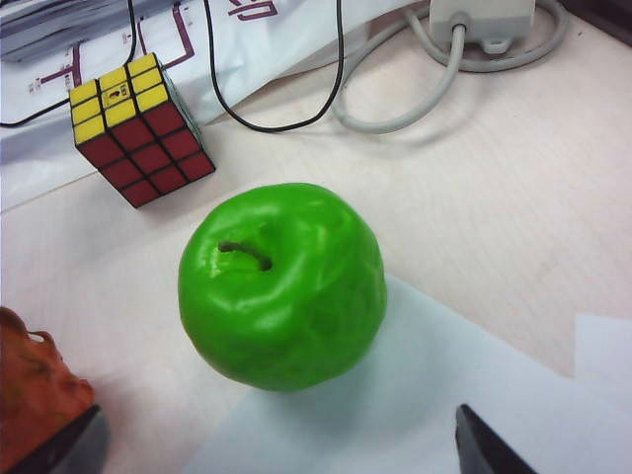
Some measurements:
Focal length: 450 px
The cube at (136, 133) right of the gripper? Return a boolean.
False

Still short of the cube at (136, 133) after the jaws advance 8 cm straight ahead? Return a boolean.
True

